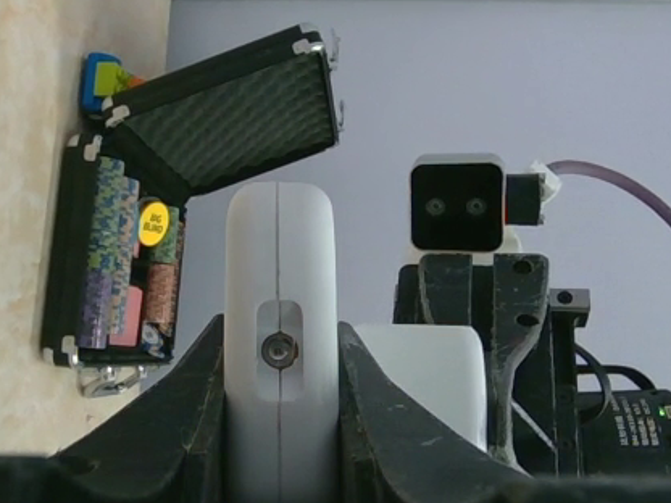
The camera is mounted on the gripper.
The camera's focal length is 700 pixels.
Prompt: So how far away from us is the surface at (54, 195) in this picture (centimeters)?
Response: 59.8 cm

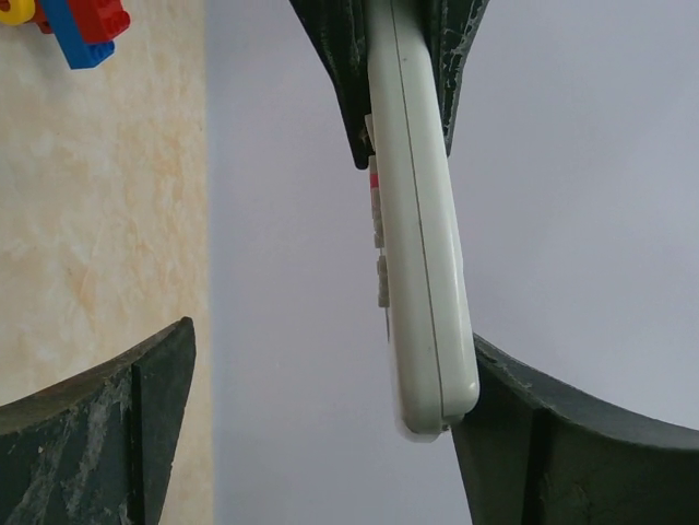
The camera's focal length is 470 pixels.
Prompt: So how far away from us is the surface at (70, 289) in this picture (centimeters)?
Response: 35.9 cm

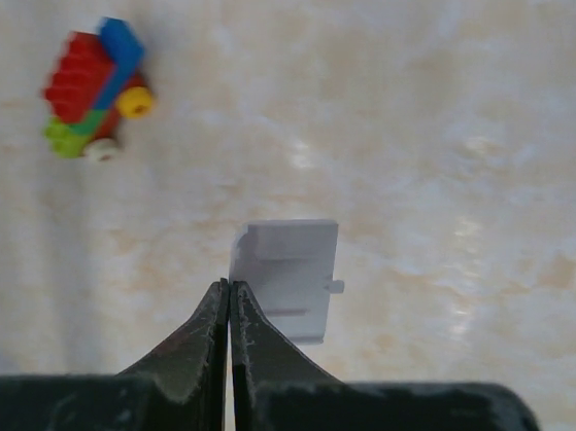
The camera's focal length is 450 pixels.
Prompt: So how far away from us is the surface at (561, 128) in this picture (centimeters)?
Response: 23.9 cm

